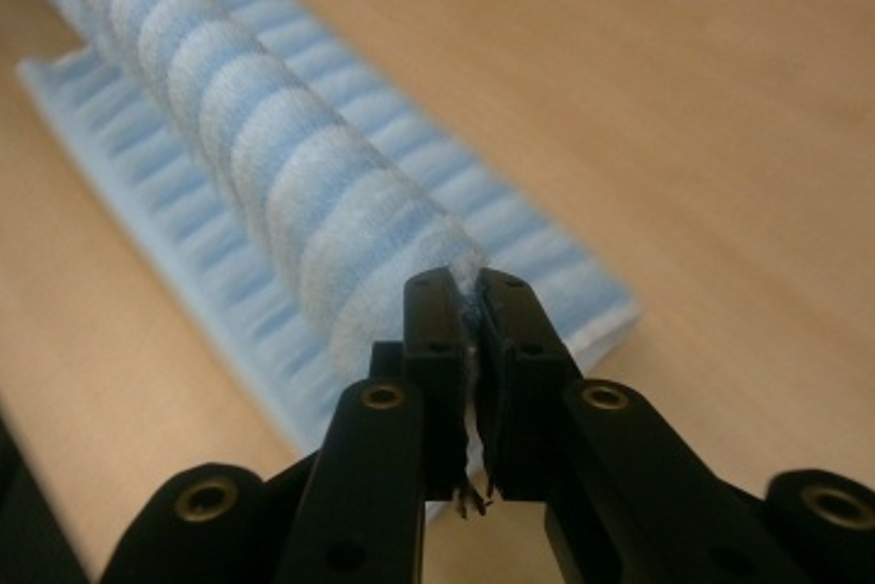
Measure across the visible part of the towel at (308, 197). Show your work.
Actual size ≈ 12.9 cm
Edges: (193, 314), (406, 100)
Size in the image = sqrt((406 - 193)^2 + (314 - 100)^2) = 302 px
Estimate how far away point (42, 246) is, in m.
0.212
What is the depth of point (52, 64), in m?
0.247
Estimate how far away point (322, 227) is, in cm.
13.9
